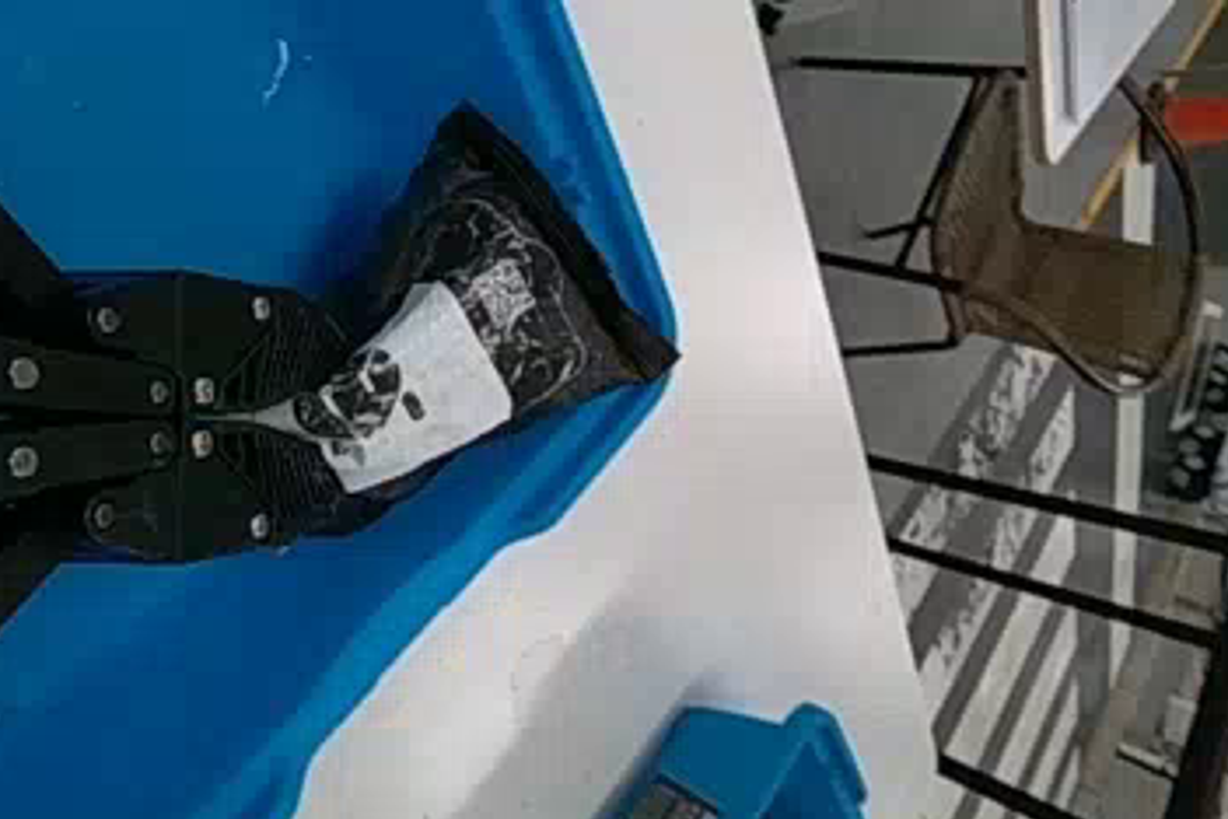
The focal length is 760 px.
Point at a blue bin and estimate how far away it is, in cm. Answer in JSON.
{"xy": [746, 778], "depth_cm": 34.5}
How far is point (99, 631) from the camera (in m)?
0.200
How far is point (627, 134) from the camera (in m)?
0.311
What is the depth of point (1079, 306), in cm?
154.4
